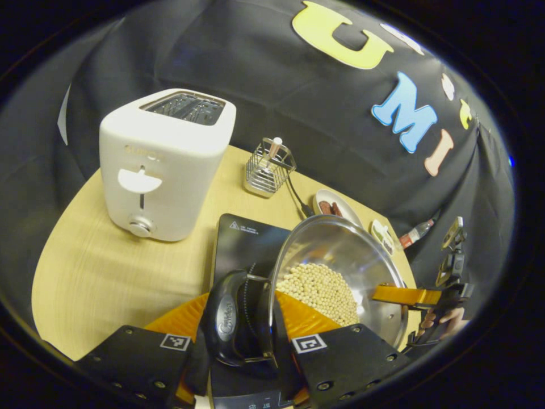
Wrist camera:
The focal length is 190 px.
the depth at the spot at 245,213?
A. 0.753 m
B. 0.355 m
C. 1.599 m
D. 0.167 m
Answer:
B
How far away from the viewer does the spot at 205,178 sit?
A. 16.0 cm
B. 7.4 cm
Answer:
A
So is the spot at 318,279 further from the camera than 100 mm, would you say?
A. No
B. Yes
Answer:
B
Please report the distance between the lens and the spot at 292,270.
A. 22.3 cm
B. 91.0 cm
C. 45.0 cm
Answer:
A
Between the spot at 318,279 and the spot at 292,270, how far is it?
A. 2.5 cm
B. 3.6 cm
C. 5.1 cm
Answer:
C
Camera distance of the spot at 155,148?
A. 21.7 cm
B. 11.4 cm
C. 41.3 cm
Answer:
B
